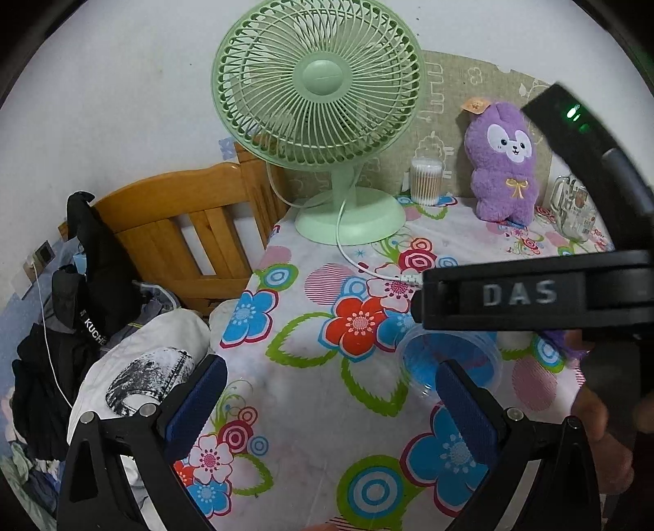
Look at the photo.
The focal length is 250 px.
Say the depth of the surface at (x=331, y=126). 20.7 cm, roughly.
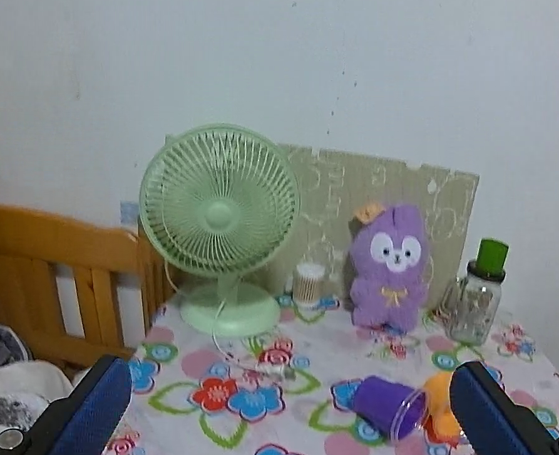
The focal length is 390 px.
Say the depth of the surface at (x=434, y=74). 62.0 cm, roughly.
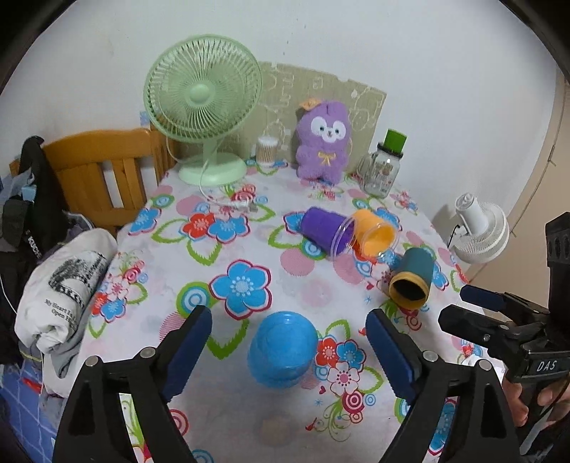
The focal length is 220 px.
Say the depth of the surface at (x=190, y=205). 39.8 cm, roughly.
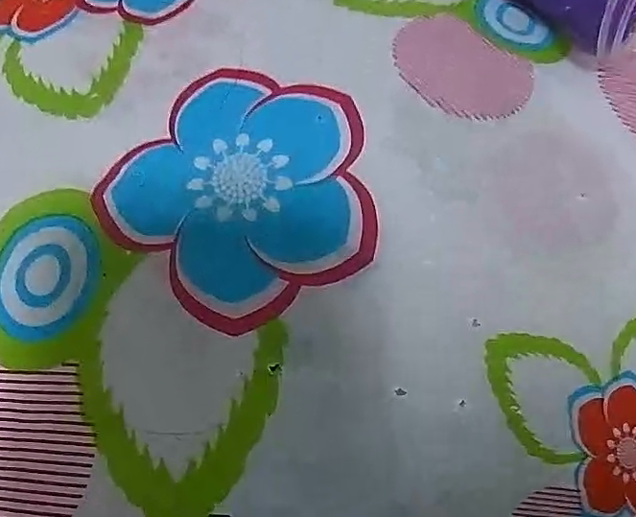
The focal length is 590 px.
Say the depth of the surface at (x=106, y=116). 19.3 cm, roughly.
